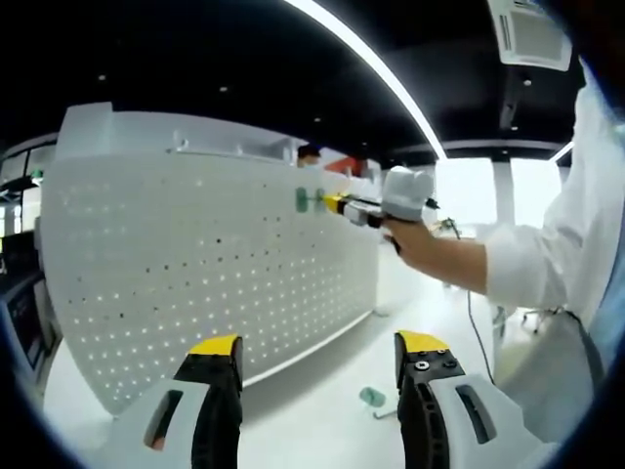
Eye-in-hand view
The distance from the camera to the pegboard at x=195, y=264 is 23.6 centimeters.
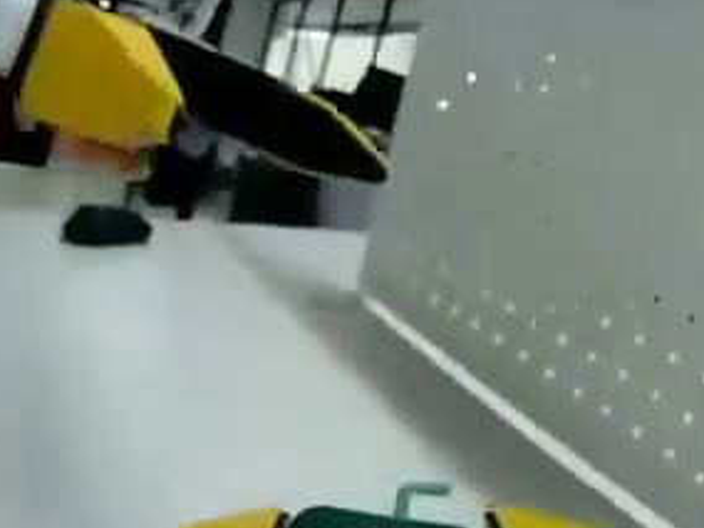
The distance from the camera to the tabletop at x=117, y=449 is 23.9 centimeters.
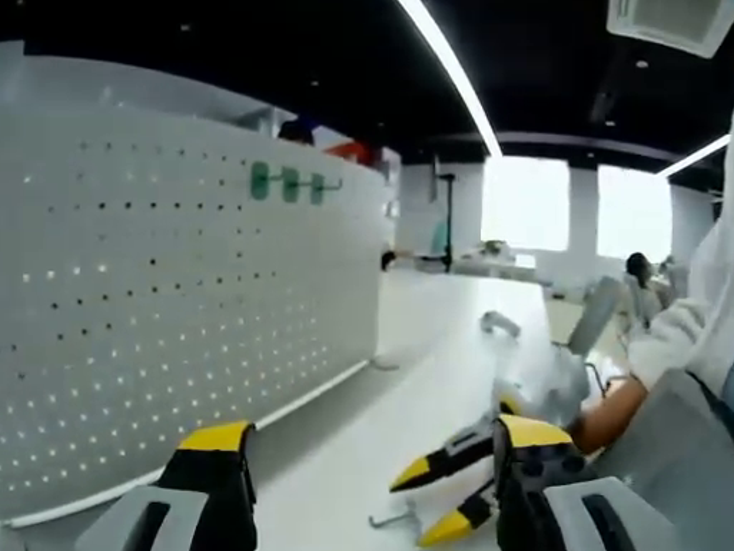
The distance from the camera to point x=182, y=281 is 25.7 centimeters.
